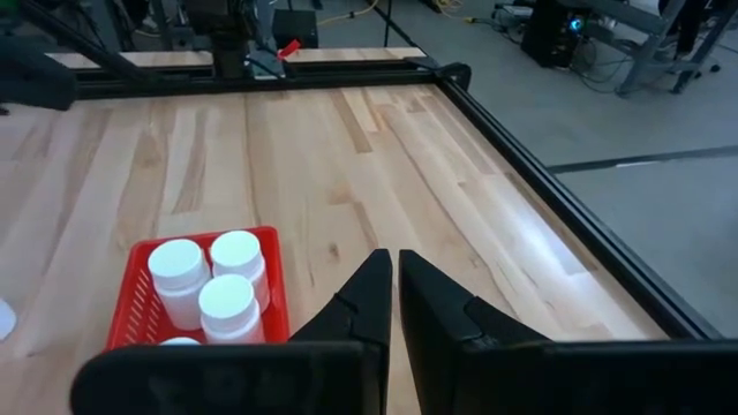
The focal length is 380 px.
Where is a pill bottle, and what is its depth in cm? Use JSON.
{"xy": [236, 255], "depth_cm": 27.7}
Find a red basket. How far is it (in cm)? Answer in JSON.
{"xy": [142, 326], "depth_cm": 27.6}
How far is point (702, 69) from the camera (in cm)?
337.2
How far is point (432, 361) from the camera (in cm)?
7.5
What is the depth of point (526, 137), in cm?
230.8
